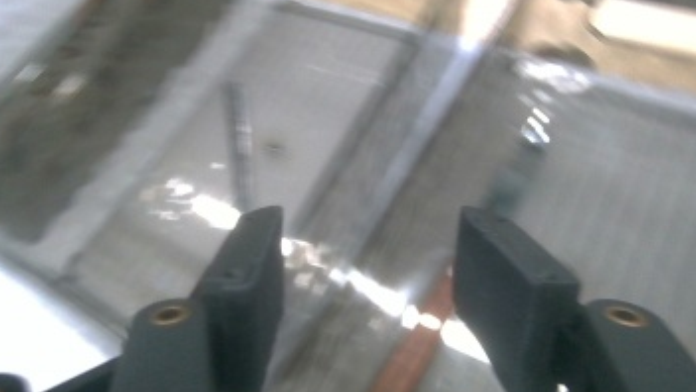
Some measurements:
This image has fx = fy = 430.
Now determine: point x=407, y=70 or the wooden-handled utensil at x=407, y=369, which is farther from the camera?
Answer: point x=407, y=70
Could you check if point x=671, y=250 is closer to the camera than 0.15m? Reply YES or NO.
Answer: NO
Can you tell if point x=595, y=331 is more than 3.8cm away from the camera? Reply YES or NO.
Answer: YES
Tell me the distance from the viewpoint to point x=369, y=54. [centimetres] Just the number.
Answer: 30.5
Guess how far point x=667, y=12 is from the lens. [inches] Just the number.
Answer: 8.9
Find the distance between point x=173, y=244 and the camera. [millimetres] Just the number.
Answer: 250
